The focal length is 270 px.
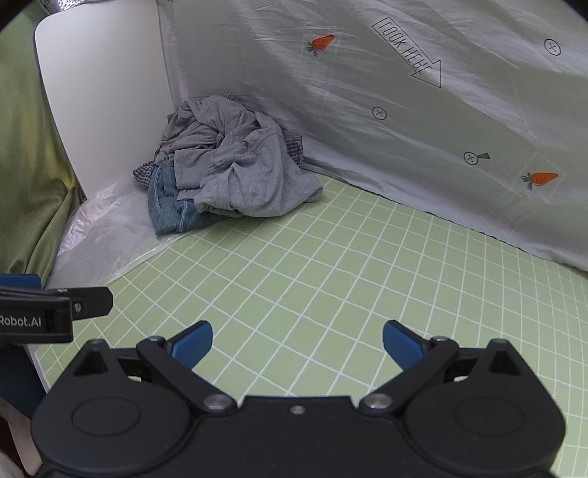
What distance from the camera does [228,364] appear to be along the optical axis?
295 millimetres

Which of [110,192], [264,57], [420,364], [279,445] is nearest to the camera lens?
[279,445]

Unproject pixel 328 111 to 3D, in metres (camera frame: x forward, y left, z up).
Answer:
(0.512, -0.060, 0.290)

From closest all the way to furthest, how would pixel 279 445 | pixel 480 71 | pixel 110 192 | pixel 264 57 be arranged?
pixel 279 445
pixel 480 71
pixel 264 57
pixel 110 192

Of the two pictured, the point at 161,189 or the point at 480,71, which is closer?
the point at 480,71

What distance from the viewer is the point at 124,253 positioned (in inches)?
17.07

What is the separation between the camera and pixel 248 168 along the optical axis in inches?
20.42

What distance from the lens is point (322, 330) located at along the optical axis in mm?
322

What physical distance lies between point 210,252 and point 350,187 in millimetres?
315

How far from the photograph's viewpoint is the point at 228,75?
59.2 centimetres

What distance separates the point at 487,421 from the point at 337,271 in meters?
0.352

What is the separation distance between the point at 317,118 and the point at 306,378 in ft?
1.646

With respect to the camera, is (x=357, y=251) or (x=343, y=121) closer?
(x=357, y=251)

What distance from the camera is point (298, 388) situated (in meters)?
0.271

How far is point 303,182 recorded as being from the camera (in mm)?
504

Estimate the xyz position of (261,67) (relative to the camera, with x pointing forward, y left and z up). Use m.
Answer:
(0.523, 0.088, 0.425)

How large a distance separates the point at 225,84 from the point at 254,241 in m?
0.486

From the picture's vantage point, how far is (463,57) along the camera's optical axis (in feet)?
0.922

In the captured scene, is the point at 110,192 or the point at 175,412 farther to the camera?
the point at 110,192

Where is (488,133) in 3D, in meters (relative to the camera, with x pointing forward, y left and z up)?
(0.339, -0.310, 0.195)

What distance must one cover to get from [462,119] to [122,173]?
30.66 inches

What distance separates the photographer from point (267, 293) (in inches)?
14.45

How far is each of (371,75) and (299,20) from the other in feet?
0.615
